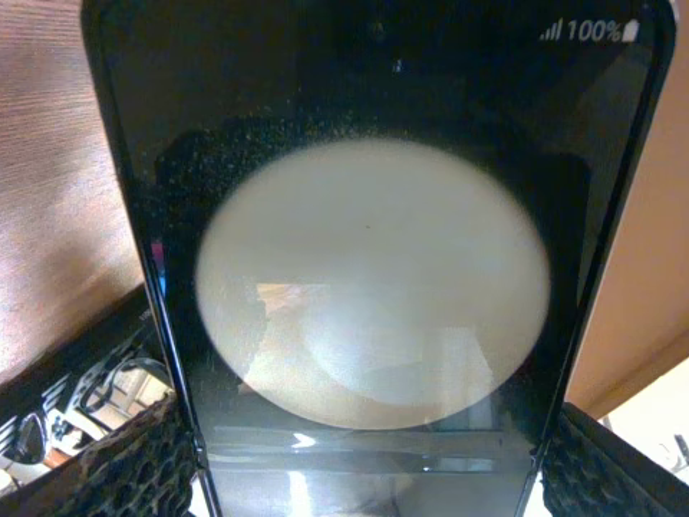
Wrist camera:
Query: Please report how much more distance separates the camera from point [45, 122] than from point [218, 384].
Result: 12.2 centimeters
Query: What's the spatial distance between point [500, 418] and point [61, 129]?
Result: 22.1 centimeters
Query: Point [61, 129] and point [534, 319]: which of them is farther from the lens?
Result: point [61, 129]
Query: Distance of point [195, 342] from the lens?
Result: 7.8 centimeters
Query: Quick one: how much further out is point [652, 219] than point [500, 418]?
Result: 69.5 centimeters
